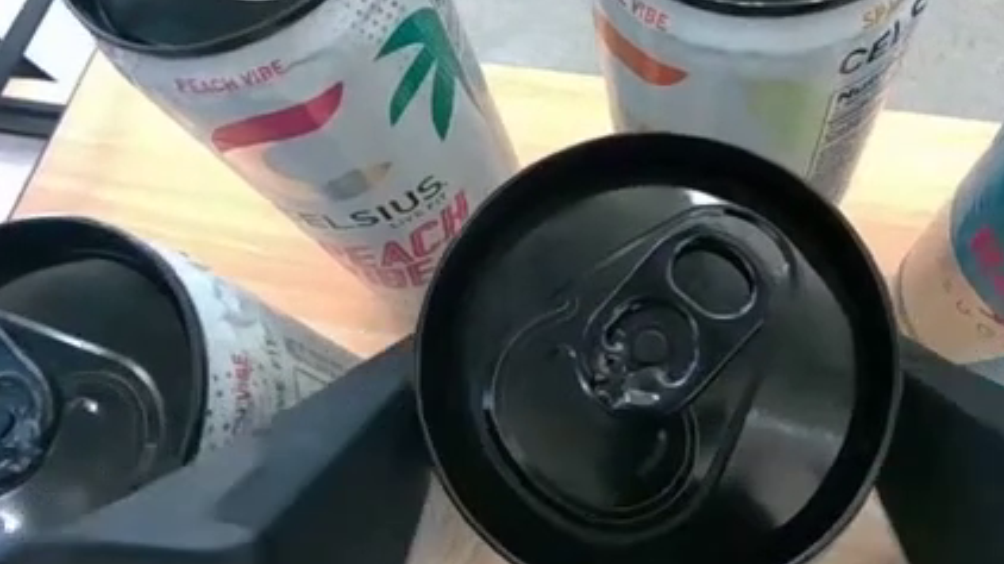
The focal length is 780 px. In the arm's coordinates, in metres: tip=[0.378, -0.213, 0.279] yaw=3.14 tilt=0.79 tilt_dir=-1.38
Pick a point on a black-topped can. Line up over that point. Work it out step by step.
Black-topped can: pixel (655, 367)
Spot straight below the gripper: (666, 378)
Gap right in the image: about 0.001 m
Gap up in the image: about -0.005 m
Image right, in the arm's axes = (cos(yaw), sin(yaw)) = (cos(3.14), sin(3.14)) = (-1.000, 0.002)
Image up, in the arm's axes = (-sin(yaw), cos(yaw)) = (-0.002, -1.000)
Move = gap right * image right + gap up * image up = 0.001 * (-1.000, 0.002) + (-0.005) * (-0.002, -1.000) = (-0.001, 0.005) m
Goal = tip + move = (0.378, -0.213) + (-0.001, 0.005) = (0.377, -0.208) m
Distance to move = sqrt((-0.001)^2 + 0.005^2) = 0.005 m
Lined up already (within 0.02 m)? 0.005 < 0.02, so yes
